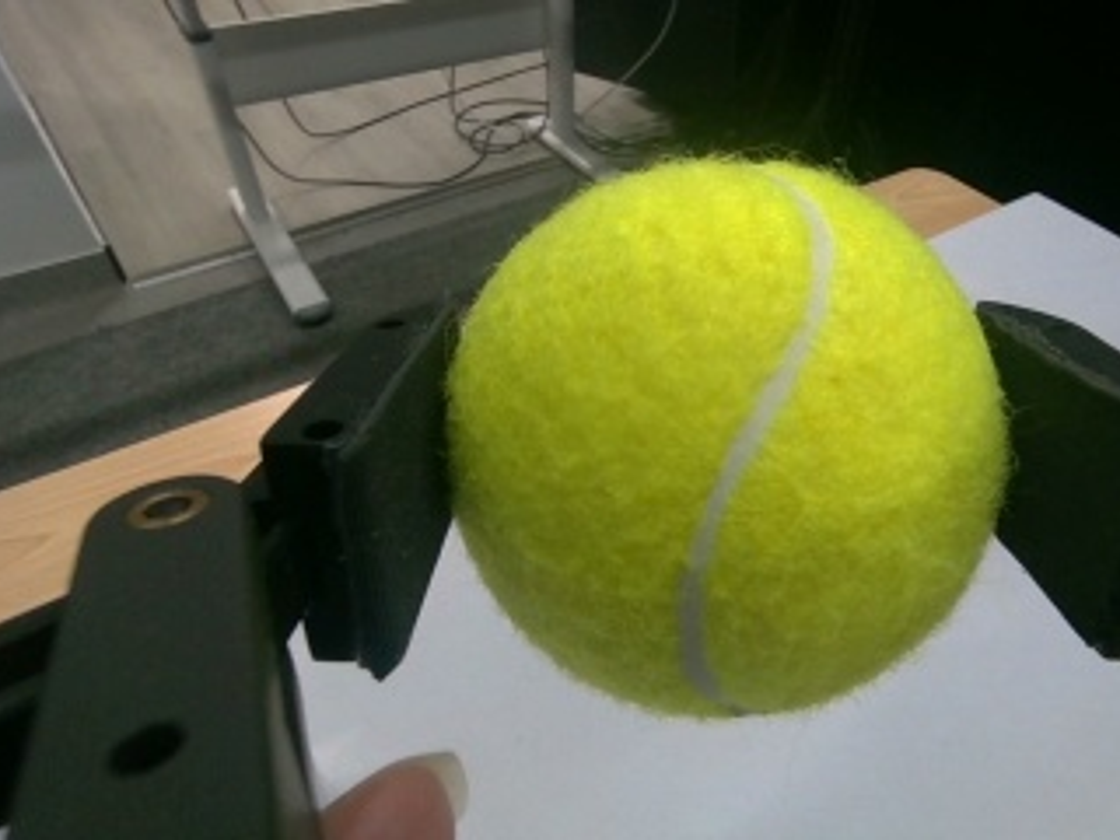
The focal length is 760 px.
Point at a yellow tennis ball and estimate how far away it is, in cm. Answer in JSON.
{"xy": [729, 456], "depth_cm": 7.8}
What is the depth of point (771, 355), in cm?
7.8
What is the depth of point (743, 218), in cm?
8.4
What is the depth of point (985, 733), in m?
0.278
